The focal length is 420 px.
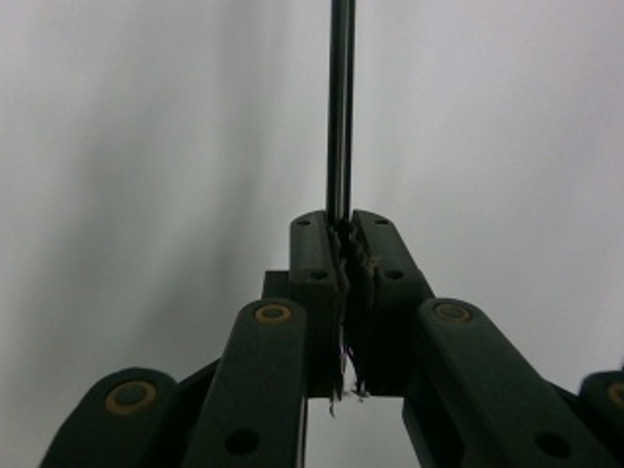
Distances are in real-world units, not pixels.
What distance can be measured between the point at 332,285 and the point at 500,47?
0.14 metres

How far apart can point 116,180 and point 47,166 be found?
0.081 ft

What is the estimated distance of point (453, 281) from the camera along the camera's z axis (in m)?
0.17

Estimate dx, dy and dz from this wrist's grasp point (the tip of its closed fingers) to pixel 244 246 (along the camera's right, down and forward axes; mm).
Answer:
(-32, -3, 47)

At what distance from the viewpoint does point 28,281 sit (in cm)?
15.3

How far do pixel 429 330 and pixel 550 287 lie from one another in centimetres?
13.4

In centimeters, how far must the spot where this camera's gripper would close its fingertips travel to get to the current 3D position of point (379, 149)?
6.7

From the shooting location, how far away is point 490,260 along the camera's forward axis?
172 mm

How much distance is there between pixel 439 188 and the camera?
16.7cm

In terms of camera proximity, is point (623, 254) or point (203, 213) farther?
point (623, 254)

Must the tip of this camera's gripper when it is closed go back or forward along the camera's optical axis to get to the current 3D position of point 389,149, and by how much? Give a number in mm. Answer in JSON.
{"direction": "forward", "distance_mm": 50}

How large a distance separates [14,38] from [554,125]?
205mm

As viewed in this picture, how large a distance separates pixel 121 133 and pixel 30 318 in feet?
0.25

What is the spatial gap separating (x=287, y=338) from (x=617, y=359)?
0.18m

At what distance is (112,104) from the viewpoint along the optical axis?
5.95 inches

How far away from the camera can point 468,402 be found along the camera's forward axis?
0.180 feet

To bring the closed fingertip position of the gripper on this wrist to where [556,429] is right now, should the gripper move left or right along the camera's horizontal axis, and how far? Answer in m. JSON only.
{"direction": "right", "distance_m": 0.023}

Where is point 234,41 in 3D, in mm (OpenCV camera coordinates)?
(-28, -71, 154)

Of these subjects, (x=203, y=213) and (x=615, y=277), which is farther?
(x=615, y=277)

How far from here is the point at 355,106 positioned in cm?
16.1

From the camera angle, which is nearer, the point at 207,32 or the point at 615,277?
the point at 207,32

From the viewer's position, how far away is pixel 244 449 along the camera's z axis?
0.05 meters

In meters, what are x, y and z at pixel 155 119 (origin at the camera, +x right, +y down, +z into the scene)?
(-0.058, -0.042, 0.153)

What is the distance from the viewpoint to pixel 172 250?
0.16 metres

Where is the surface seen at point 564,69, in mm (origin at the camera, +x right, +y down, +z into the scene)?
(99, -65, 169)
